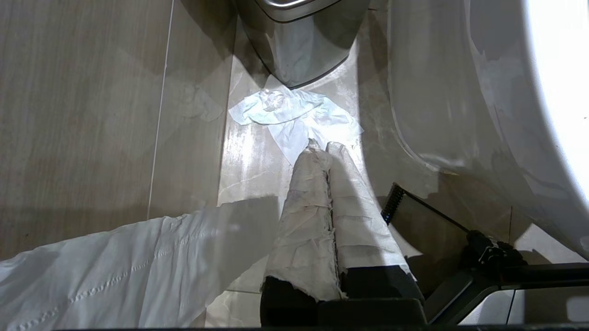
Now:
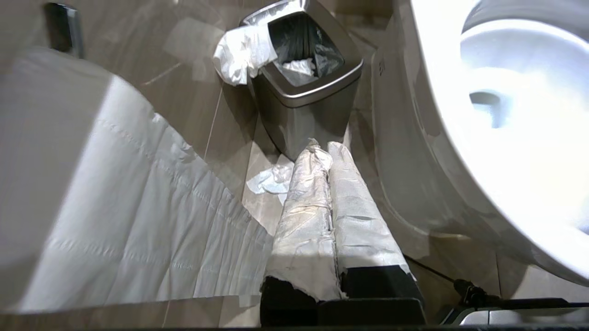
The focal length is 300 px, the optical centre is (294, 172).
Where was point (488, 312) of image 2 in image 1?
[514, 291]
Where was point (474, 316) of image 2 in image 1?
[497, 295]
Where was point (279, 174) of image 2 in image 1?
[268, 101]
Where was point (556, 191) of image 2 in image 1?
out of view
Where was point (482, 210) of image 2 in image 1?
[561, 214]
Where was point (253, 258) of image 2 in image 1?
[236, 242]
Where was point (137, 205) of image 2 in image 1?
out of view
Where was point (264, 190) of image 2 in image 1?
[251, 120]
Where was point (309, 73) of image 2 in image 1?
out of view
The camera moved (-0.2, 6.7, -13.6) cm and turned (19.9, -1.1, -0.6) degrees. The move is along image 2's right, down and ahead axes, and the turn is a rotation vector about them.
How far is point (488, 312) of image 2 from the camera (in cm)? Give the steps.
Match in image 1: (514, 291)
Lens distortion: small
Corrected for the turn = (514, 291) rotated by (-19.9, 1.1, 0.6) degrees = (577, 445)
Parallax in y = 445 - 312 = 133 px
Pixels from centre = 445 - 172 = 273 px
Depth = (focal length * move down - pixels from centre * move ahead) / parallax = (300 * 6.7 - 273 * (-13.6)) / 133 = (2010 - (-3712.8)) / 133 = 5722.8 / 133 = 43.0 cm
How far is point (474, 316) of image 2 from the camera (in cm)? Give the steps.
Match in image 1: (497, 295)
Lens distortion: small
Corrected for the turn = (497, 295) rotated by (-19.9, 1.1, 0.6) degrees = (556, 451)
Parallax in y = 451 - 316 = 135 px
Pixels from centre = 451 - 172 = 279 px
Depth = (focal length * move down - pixels from centre * move ahead) / parallax = (300 * 6.7 - 279 * (-13.6)) / 135 = (2010 - (-3794.4)) / 135 = 5804.4 / 135 = 43.0 cm
